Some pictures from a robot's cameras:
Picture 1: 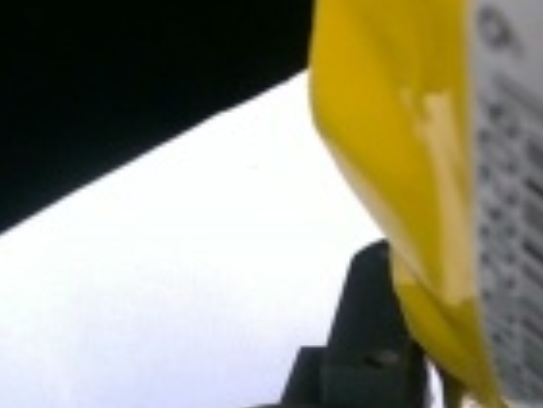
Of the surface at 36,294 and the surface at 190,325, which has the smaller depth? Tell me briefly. That's the surface at 190,325.
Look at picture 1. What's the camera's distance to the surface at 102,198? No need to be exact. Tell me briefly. The camera is 402 millimeters from the surface at 102,198.
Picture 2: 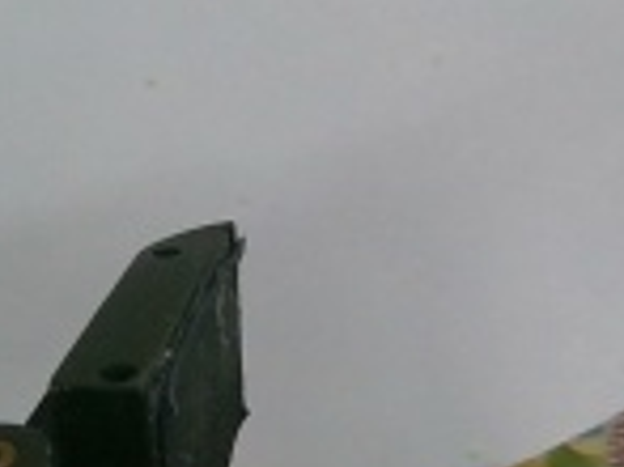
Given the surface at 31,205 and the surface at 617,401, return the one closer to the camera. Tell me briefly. Pretty sure it's the surface at 31,205.
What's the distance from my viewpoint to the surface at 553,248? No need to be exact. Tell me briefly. 299 millimeters from the camera.
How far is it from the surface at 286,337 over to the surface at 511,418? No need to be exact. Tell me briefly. I get 70 millimeters.
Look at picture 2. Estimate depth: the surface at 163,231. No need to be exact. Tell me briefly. About 242 millimeters from the camera.
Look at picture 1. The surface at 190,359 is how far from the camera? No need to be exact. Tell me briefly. Its depth is about 303 millimeters.
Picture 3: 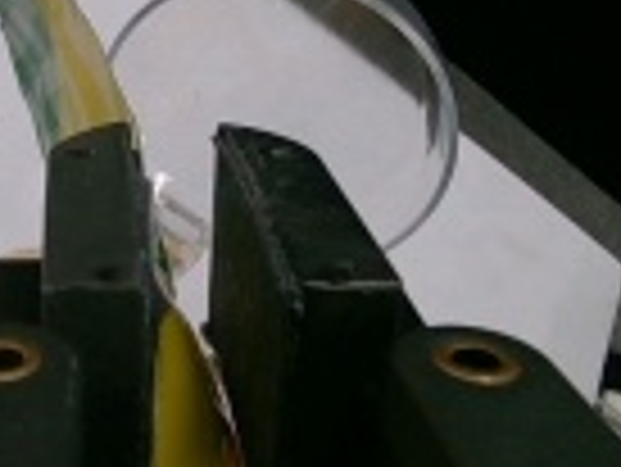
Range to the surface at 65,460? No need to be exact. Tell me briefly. Around 63 millimeters.
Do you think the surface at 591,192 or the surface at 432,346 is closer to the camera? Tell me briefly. The surface at 432,346 is in front.
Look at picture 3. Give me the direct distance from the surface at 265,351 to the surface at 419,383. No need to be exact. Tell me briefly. Roughly 17 millimeters.
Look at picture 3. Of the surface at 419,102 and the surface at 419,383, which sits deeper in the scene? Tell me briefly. It would be the surface at 419,102.
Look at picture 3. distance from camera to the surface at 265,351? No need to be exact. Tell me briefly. Depth: 88 millimeters.
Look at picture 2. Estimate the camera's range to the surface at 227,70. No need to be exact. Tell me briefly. About 280 millimeters from the camera.
